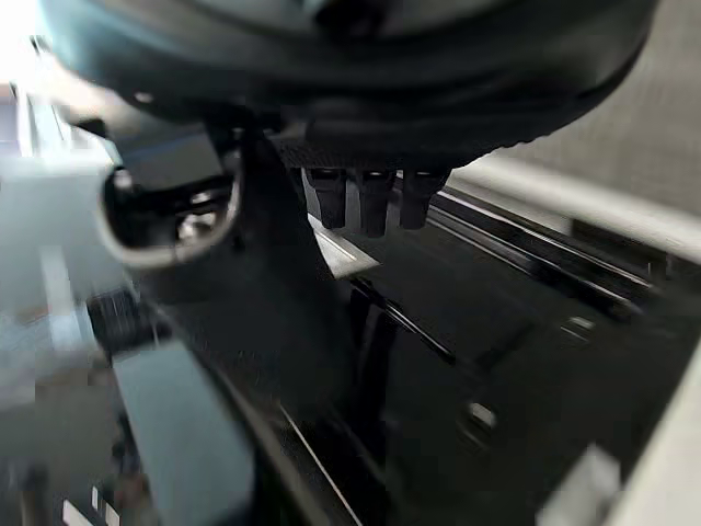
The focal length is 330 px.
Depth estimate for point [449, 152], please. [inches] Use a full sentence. The estimated depth of point [449, 152] from the camera is 2.2 in.
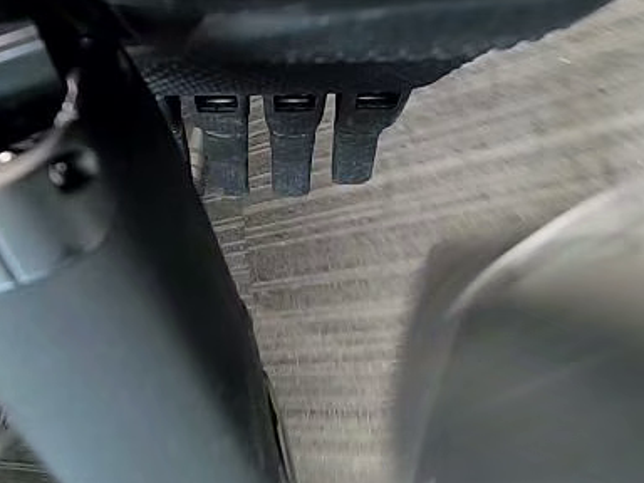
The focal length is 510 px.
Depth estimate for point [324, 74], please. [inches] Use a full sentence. The estimated depth of point [324, 74] from the camera is 3.6 in.
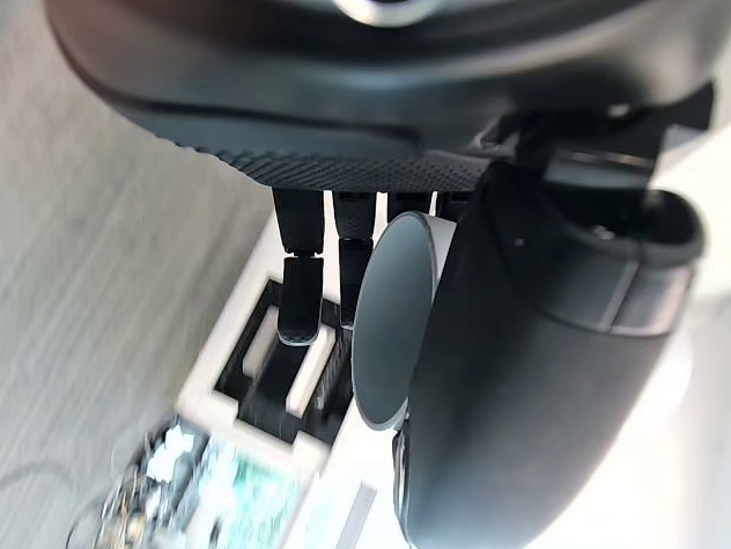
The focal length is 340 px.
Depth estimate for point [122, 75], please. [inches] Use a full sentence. The estimated depth of point [122, 75] from the camera is 1.8 in.
